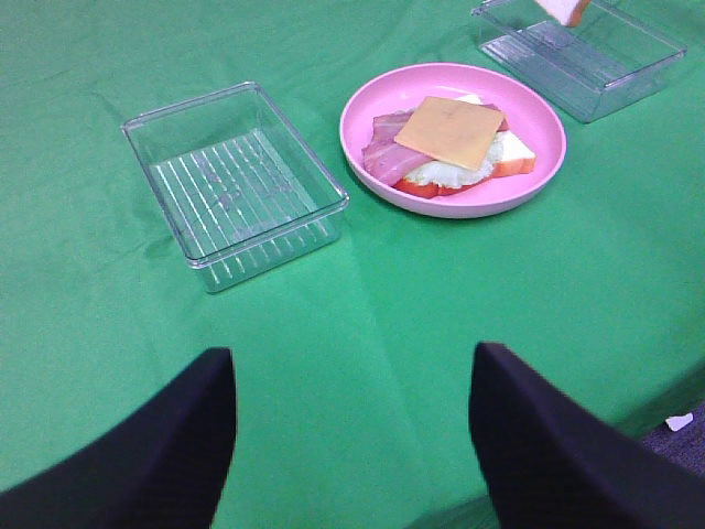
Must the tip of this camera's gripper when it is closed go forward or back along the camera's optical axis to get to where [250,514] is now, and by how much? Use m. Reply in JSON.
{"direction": "forward", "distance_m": 0.207}

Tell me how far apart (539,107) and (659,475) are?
20.34 inches

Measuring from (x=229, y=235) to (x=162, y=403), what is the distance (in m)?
0.39

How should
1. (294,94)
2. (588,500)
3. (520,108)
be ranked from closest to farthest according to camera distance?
(588,500)
(520,108)
(294,94)

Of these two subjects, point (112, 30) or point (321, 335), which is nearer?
point (321, 335)

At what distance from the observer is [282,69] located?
632 millimetres

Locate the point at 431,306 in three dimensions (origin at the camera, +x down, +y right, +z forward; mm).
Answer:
(52, 63, 421)

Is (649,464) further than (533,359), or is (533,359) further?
(533,359)

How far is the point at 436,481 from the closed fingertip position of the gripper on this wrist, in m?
0.26

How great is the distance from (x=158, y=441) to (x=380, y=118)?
0.47 m

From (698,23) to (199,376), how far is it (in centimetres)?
81.9

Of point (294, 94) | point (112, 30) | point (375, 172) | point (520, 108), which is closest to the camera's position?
point (375, 172)

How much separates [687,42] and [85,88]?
712 mm

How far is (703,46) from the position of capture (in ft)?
2.17

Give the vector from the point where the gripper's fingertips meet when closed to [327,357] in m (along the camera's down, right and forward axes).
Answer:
(0.053, -0.016, 0.273)

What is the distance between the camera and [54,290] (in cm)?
43.2

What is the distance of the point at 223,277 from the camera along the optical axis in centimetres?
42.7

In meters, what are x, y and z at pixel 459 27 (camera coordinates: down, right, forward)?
(-0.270, 0.139, 0.694)

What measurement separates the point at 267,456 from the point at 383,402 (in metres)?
0.08

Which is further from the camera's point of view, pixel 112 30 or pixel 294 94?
pixel 112 30

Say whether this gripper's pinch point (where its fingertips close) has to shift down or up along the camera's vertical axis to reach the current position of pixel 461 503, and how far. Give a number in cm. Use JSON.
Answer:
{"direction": "down", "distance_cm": 12.9}

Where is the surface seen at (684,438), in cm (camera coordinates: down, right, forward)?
(38.8, 65.6, 107.5)

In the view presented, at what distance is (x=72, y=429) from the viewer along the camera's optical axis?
0.36 metres

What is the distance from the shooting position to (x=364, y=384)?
1.249 ft

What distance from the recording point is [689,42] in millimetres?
668

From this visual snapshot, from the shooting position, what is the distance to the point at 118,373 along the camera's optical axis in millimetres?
386

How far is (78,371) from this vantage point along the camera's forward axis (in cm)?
38.7
